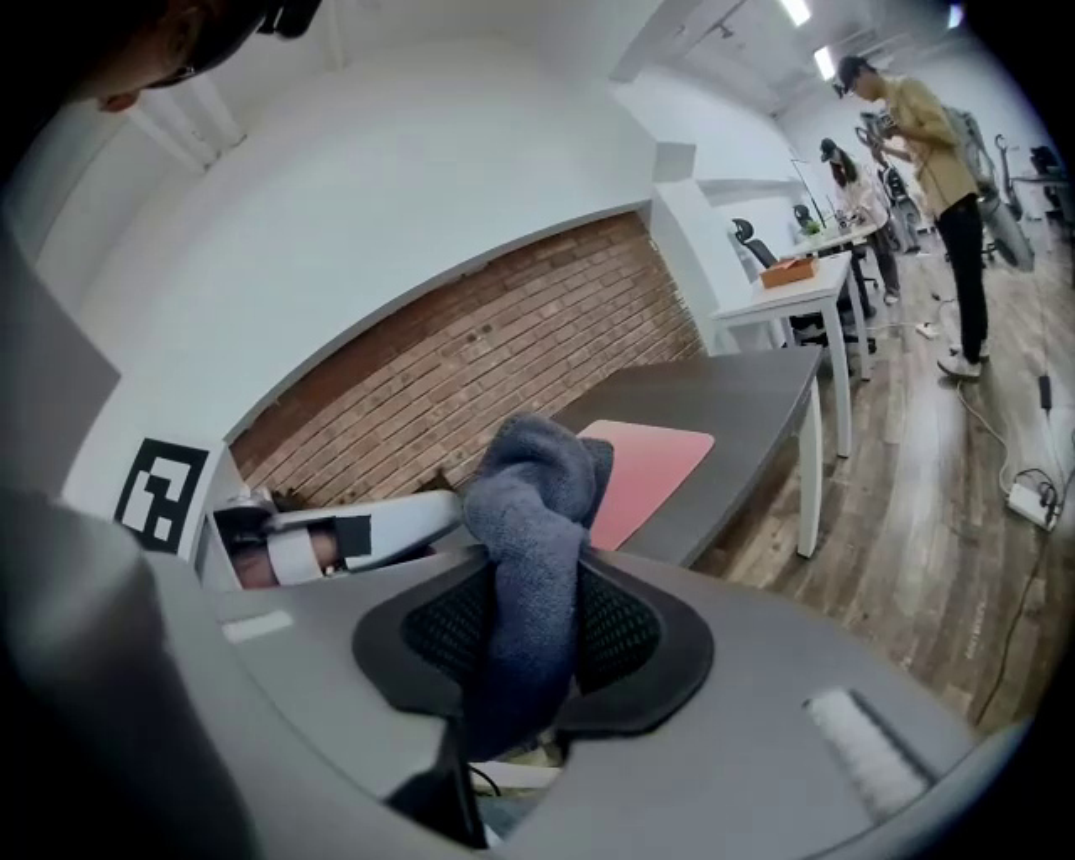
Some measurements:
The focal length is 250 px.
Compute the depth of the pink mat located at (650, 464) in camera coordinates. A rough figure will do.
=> Maybe 44cm.
